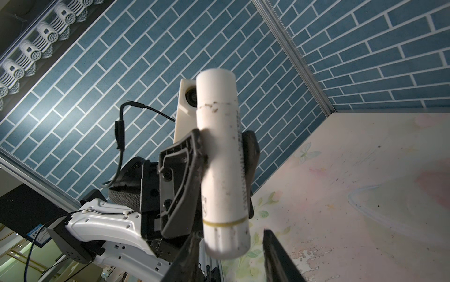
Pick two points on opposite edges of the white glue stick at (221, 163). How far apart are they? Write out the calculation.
Actual span ≈ 2.0 cm
Opposite edges: (206, 165), (243, 162)
Span in pixels = √((243 − 206)² + (165 − 162)²) = 37 px
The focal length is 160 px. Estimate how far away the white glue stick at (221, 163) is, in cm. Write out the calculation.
Depth = focal length × actual span / span in pixels = 160 × 2.0 / 37 = 8.6 cm
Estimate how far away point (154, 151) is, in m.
0.643
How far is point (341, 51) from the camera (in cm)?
51.5
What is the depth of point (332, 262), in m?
0.334
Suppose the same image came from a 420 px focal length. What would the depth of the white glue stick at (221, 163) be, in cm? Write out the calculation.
Depth = focal length × actual span / span in pixels = 420 × 2.0 / 37 = 22.7 cm
